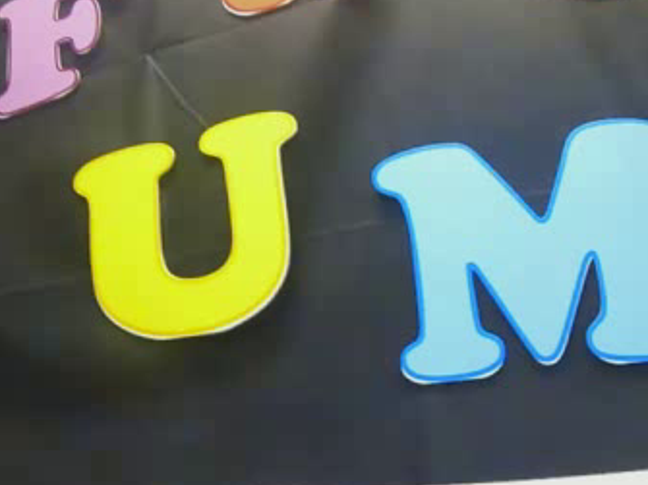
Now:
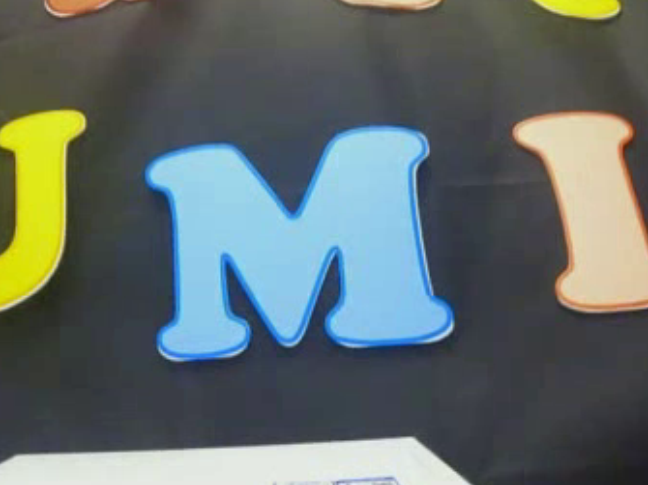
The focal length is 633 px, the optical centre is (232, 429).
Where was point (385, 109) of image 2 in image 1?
[617, 100]
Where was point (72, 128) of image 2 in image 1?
[283, 131]
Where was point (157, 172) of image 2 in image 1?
[384, 176]
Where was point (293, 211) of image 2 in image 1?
[540, 214]
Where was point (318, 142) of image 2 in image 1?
[554, 138]
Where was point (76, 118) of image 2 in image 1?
[285, 121]
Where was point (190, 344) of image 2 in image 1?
[438, 365]
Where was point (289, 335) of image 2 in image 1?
[547, 352]
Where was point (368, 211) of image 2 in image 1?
[620, 212]
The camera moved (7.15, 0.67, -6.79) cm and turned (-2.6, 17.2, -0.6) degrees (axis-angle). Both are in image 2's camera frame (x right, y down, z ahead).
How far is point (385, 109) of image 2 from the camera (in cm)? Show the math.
Match in image 1: (617, 100)
Lens distortion: too large to triangulate
Depth by eye ≈ 66.3 cm
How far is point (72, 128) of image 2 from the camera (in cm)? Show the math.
Match in image 1: (283, 131)
Lens distortion: too large to triangulate
Depth by eye ≈ 72.6 cm
